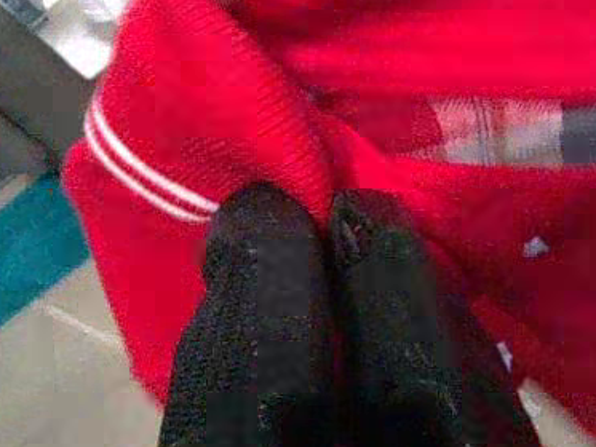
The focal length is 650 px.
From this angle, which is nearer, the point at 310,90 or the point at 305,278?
the point at 305,278

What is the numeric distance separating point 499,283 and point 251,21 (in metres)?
0.055

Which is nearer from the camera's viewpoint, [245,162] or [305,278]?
[305,278]

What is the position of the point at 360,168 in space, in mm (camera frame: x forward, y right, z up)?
(103, 10, 9)

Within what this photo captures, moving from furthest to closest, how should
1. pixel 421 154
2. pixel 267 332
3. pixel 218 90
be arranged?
pixel 421 154 > pixel 218 90 > pixel 267 332

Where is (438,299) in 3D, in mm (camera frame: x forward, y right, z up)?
(68, 14, -8)

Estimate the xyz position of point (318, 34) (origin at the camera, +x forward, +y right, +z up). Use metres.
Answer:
(0.094, 0.003, 0.028)

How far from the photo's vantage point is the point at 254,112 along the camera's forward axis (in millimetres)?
86

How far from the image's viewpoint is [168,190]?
105mm

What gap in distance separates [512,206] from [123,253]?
0.070 m

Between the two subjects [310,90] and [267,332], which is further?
[310,90]

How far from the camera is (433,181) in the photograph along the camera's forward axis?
10.4cm

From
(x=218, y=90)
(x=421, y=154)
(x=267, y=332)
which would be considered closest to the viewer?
(x=267, y=332)

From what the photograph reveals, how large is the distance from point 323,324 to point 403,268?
0.037 ft

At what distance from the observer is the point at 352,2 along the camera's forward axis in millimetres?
88

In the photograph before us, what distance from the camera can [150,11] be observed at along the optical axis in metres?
0.087

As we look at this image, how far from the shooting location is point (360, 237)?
7.8 centimetres

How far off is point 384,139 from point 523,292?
0.032 metres

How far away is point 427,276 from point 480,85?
3.4 centimetres

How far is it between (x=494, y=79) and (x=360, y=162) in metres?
0.024

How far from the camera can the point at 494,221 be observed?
3.98 inches

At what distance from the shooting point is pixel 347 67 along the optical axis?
9.6cm

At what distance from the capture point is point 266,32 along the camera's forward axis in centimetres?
9.4
